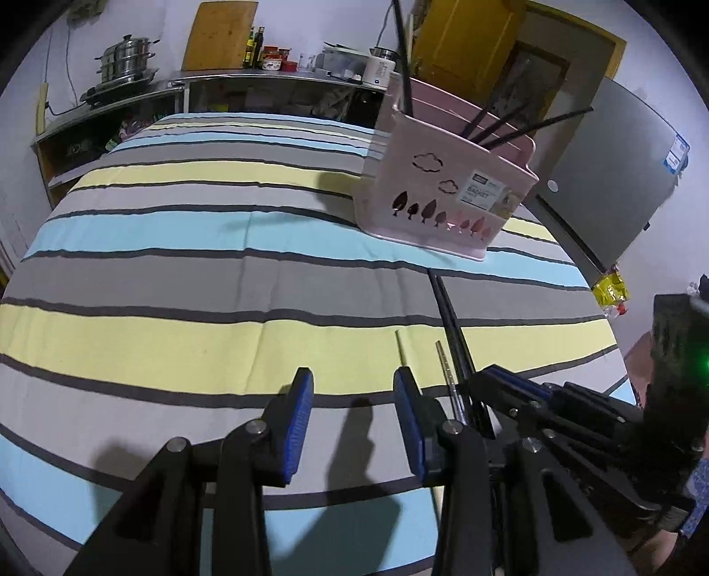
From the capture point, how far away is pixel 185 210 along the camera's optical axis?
19.0 centimetres

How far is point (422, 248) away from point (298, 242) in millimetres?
111

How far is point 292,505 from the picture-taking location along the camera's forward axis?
0.099 m

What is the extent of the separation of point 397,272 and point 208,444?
177 mm

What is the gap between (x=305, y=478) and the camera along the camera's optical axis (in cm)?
10.9

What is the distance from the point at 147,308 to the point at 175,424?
0.075 m

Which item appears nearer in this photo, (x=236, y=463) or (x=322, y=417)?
(x=236, y=463)

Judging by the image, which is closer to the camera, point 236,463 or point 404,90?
point 236,463

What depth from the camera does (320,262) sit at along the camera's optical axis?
0.195 meters

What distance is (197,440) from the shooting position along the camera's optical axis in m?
0.105

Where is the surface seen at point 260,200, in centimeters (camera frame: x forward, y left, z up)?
(22.0, 8.0, 9.2)

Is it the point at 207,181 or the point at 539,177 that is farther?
the point at 539,177

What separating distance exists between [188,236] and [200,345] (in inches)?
3.68

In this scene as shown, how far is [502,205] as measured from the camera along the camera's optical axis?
8.29 inches

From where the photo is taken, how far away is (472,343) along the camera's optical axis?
7.42 inches

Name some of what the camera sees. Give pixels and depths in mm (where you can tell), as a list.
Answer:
- yellow door [460,39]
- grey fridge [612,177]
- metal chopstick [445,367]: 169 mm
- counter [177,88]
- steel pot [126,58]
- basket [443,191]: 202 mm

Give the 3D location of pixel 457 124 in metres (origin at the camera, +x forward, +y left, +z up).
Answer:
(0.189, -0.095, 0.159)

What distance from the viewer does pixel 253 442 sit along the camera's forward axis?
0.070m
